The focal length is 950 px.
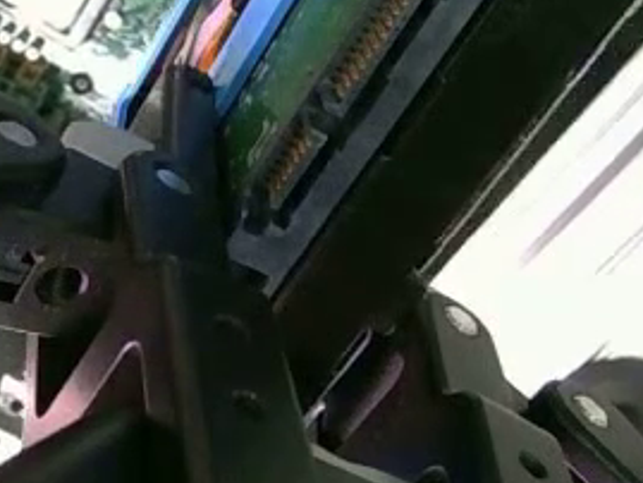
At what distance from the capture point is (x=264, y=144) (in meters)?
0.125

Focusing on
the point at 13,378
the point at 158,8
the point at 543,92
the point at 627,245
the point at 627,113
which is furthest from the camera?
the point at 627,245

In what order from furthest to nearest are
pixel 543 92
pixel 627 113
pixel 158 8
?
pixel 627 113
pixel 158 8
pixel 543 92

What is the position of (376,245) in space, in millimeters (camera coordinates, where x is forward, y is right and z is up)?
(126, 7, 0)

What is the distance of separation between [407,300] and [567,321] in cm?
44.3

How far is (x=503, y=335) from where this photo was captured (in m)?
0.555

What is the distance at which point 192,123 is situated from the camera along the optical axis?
0.449 ft

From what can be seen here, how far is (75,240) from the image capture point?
0.363 feet

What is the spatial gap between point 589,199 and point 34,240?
44.2 centimetres

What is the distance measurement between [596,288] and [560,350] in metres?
0.044

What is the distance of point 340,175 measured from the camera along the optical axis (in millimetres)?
121

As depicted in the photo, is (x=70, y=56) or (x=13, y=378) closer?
(x=13, y=378)

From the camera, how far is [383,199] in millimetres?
122

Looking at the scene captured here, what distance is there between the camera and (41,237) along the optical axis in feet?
0.352

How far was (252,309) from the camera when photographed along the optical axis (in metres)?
0.097

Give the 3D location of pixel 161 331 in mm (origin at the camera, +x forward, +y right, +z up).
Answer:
(88, -15, -8)

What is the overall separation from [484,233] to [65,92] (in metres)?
0.232

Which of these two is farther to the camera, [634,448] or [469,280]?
[469,280]

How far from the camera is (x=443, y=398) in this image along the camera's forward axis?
0.113 metres

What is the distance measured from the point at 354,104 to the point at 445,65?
0.012m

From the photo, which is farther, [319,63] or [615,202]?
[615,202]

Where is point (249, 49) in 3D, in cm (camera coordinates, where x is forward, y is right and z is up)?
(14.6, -1.1, 3.0)
